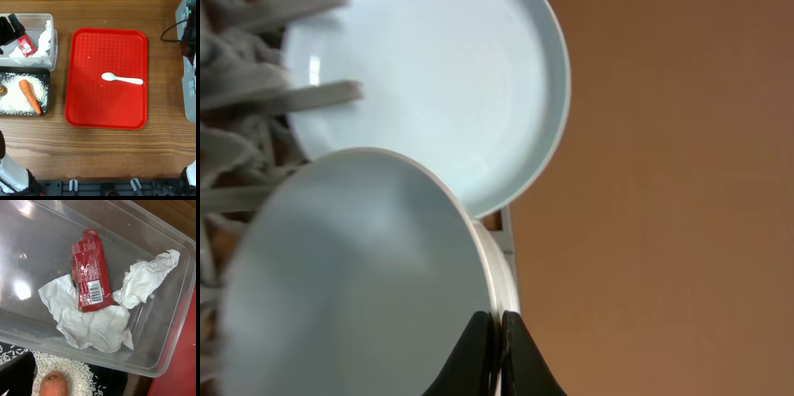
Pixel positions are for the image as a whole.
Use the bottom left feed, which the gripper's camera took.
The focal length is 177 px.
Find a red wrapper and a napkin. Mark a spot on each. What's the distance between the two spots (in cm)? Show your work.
Red wrapper: at (90, 271), depth ≈ 24.9 cm
Napkin: at (95, 325), depth ≈ 26.3 cm
Difference across the image ≈ 7.9 cm
Depth difference = 26.3 - 24.9 = 1.4 cm
Distance = sqrt(difference across the image^2 + depth difference^2) = sqrt(7.9^2 + 1.4^2) = 8.0 cm
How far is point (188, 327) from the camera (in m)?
0.35
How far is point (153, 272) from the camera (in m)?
0.28
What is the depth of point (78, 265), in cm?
24.9
